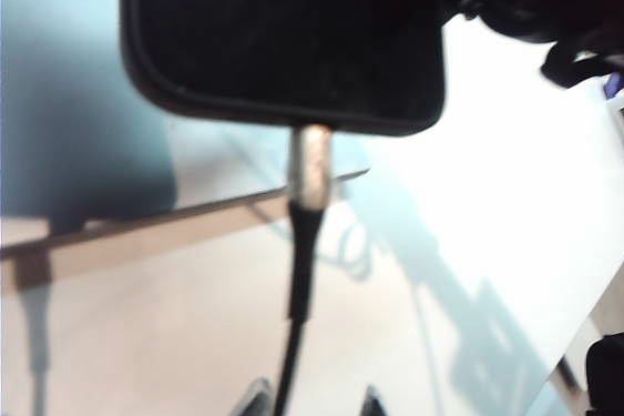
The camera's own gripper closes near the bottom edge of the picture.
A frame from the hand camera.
Would the gripper still be short of the phone after advancing 2.3 cm in the direction it points? Reply YES or NO.
Answer:
YES.
Need to know: does aligning with the phone require a leftward move of the jaws? Reply YES or NO.
Answer:
YES.
Report the phone's offset above or below the gripper's aim line in the gripper's own frame.
Answer:
Up by 6.0 cm.
